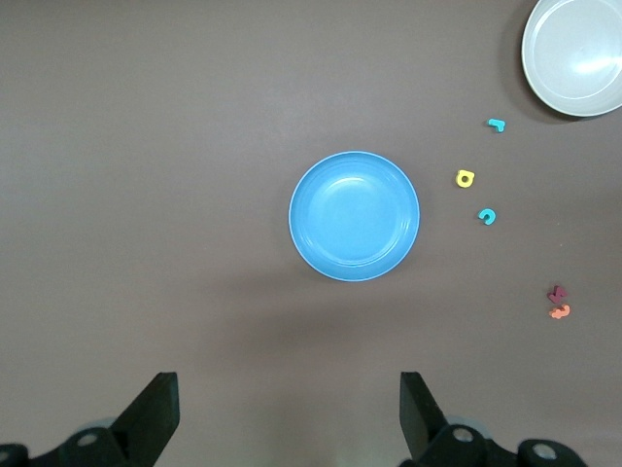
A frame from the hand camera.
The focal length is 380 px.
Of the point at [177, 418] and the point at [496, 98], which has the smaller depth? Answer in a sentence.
Between the point at [496, 98] and the point at [177, 418], the nearer to the camera turns out to be the point at [177, 418].
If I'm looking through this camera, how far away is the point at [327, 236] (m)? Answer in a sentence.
The range from the camera to the point at [327, 236] is 0.59 metres.
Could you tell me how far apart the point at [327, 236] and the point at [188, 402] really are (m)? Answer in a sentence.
From the point at [327, 236] to the point at [188, 402] it is 0.37 metres.
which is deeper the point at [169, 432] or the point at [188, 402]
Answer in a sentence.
Between the point at [169, 432] and the point at [188, 402], the greater distance from the camera belongs to the point at [188, 402].
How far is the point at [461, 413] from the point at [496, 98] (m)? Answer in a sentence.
The distance of the point at [461, 413] from the point at [496, 98] is about 0.52 metres.
